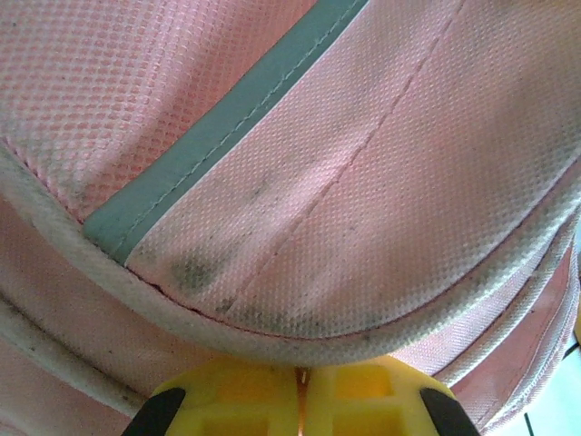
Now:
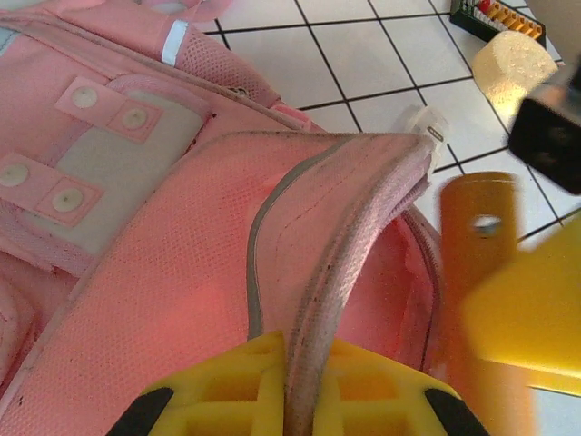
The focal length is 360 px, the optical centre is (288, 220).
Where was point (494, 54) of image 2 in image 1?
out of view
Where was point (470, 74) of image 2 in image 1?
out of view
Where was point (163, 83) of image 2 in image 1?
out of view
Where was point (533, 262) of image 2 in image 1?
moved
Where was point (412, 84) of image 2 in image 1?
out of view
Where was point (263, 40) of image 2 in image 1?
out of view
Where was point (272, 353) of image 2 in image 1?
moved
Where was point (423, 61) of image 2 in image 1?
out of view
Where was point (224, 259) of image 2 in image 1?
out of view
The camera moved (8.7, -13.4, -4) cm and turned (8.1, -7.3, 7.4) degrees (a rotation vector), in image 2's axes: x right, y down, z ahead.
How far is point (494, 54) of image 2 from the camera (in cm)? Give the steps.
Same point in image 1: out of view, so can't triangulate
Depth by eye ≈ 42.0 cm
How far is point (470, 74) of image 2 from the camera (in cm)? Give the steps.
Same point in image 1: out of view, so can't triangulate
Depth by eye ≈ 44.9 cm
